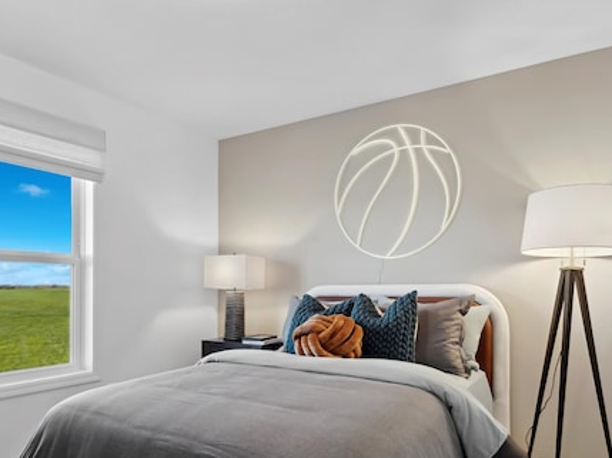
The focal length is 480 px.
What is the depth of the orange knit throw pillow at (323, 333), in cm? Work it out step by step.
Opposite edges: (292, 333), (363, 336)
Real size ≈ 36.3 cm
Apparent size = √((363 − 292)² + (336 − 333)²) = 71 px
Distance from the camera = focal length × real size ÷ apparent size = 480 × 36.3 ÷ 71 = 245.4 cm
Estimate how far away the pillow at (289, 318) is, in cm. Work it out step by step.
Opposite edges: (298, 295), (281, 341)
Real size ≈ 33.4 cm
Apparent size = √((298 − 281)² + (341 − 295)²) = 49 px
Distance from the camera = focal length × real size ÷ apparent size = 480 × 33.4 ÷ 49 = 327.2 cm
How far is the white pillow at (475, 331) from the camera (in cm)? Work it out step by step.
Opposite edges: (486, 304), (467, 359)
Real size ≈ 32.0 cm
Apparent size = √((486 − 467)² + (359 − 304)²) = 58 px
Distance from the camera = focal length × real size ÷ apparent size = 480 × 32.0 ÷ 58 = 264.8 cm
